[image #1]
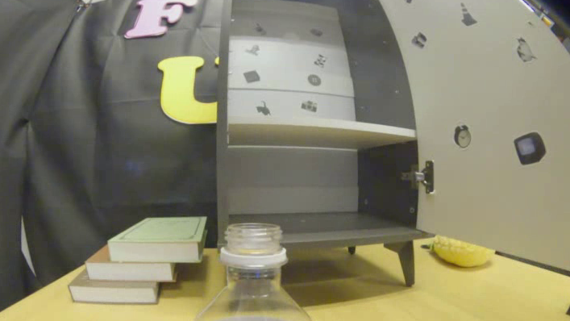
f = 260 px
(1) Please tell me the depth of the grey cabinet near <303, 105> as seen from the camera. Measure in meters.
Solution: Depth: 0.726m.
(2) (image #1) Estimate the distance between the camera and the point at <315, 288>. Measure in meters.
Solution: Estimated at 0.470m.
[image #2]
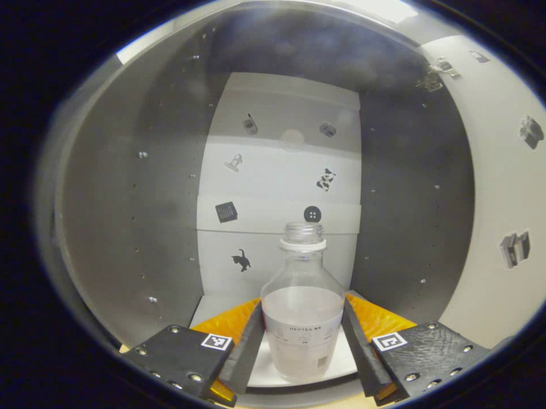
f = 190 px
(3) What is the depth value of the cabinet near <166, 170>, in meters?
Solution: 0.198m from the camera.
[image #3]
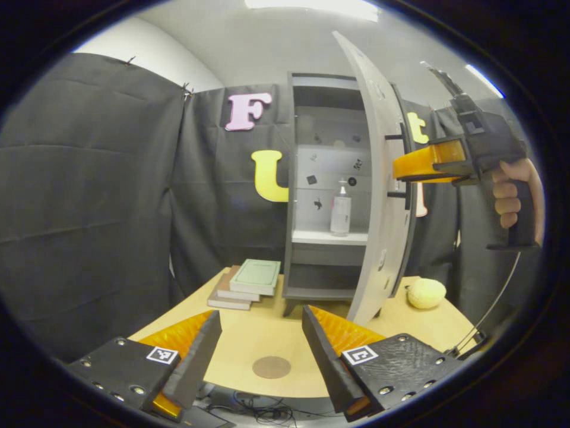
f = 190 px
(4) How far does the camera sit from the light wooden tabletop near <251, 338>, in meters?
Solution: It's about 0.487m away.
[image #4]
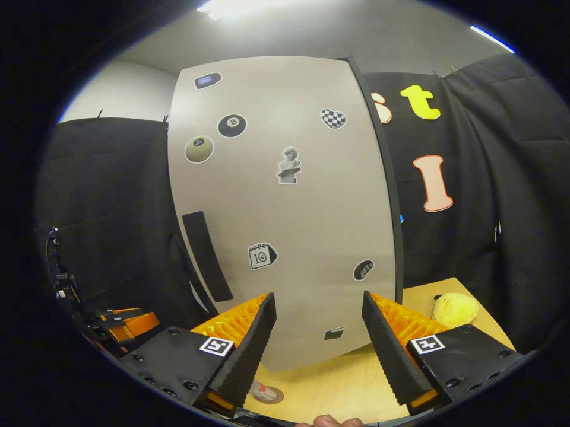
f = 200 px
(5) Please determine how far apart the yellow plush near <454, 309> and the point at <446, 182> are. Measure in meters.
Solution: I get 0.670m.
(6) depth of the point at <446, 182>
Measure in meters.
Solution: 0.663m.
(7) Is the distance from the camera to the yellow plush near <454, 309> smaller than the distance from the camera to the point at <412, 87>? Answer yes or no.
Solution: Yes
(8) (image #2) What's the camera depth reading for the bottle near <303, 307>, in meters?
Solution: 0.093m, roughly.
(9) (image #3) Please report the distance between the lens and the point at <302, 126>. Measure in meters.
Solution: It's about 0.809m away.
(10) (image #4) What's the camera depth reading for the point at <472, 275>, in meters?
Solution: The depth is 0.562m.
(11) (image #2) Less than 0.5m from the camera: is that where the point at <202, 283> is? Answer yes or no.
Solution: Yes
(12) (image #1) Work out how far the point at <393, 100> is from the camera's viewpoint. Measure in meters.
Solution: Its depth is about 0.559m.
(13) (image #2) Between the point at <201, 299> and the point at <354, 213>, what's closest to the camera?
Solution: The point at <201, 299>, it seems.
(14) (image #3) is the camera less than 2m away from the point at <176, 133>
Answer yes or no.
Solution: Yes
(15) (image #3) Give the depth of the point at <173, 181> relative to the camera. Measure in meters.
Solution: Somewhere near 1.018m.
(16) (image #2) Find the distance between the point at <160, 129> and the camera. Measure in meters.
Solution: Maybe 0.156m.
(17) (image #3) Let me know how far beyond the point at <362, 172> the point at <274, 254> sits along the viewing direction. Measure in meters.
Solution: 0.246m more distance.
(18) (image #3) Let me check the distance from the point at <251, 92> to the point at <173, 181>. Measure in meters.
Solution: Estimated: 0.856m.
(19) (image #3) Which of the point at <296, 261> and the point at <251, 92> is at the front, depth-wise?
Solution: Should be the point at <296, 261>.
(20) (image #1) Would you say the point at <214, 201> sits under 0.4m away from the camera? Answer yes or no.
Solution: No
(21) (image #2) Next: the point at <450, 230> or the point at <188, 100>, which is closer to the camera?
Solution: The point at <450, 230> is nearer the lens.
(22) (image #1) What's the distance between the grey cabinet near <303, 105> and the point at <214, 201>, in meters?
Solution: Estimated: 0.432m.
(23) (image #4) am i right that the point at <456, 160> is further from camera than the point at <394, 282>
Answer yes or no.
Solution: Yes
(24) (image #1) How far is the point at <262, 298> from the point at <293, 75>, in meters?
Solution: Around 0.734m.
